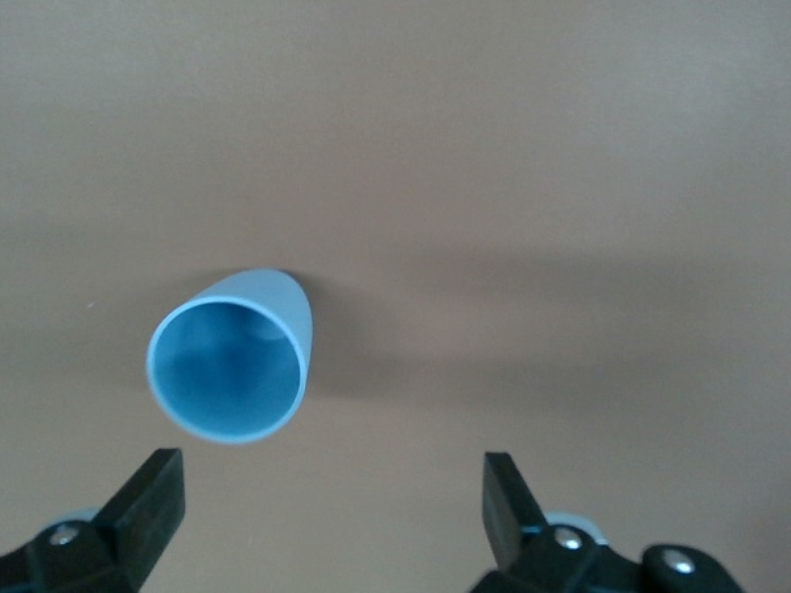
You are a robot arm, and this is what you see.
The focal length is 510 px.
To line up with the cup, the gripper must shift left.
Only counting the approach direction, the cup is forward of the fingertip plane by 15.2 cm.
